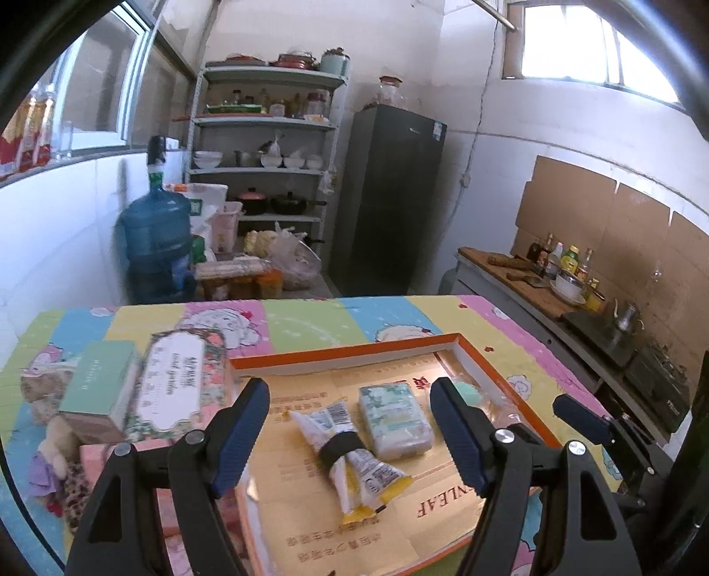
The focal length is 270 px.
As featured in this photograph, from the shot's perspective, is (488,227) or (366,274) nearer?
(488,227)

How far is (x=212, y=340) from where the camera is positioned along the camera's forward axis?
9.26 inches

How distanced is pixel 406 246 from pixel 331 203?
692 millimetres

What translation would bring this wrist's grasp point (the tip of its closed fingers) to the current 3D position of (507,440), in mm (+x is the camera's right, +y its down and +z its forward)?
(49, 6, -63)

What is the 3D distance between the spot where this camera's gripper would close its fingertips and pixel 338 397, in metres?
0.150

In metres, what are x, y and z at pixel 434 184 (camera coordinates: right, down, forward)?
(0.599, -0.906, 1.759)

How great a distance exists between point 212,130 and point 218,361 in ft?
6.723

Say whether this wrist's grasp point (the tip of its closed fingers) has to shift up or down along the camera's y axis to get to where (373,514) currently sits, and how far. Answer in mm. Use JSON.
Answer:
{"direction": "down", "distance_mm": 113}

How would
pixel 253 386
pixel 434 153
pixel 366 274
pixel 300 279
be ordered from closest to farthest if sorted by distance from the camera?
pixel 253 386 < pixel 300 279 < pixel 434 153 < pixel 366 274

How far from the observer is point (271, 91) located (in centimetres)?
148.2

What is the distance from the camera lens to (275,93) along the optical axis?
4.928ft

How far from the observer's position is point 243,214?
65.38 inches

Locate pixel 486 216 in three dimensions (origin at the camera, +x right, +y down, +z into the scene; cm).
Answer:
(90.7, -62.6, 159.1)

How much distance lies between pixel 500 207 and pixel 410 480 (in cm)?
177.0

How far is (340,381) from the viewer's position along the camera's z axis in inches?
11.36

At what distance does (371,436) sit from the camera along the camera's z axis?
0.214 m

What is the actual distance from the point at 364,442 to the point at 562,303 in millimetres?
1035

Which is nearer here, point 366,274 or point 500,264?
point 500,264

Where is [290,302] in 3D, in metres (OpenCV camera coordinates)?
(-0.096, -0.011, 0.417)

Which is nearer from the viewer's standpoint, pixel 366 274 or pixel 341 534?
pixel 341 534

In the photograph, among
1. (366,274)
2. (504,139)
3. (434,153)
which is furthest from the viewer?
(366,274)

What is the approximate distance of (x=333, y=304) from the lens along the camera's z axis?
1.432 ft

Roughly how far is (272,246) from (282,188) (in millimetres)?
1098

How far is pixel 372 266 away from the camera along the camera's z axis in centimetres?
200.0

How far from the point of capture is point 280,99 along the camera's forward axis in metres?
1.535

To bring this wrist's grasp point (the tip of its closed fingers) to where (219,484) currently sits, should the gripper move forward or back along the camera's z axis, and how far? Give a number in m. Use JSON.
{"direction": "back", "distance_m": 0.071}

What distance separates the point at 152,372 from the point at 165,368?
1.4 centimetres
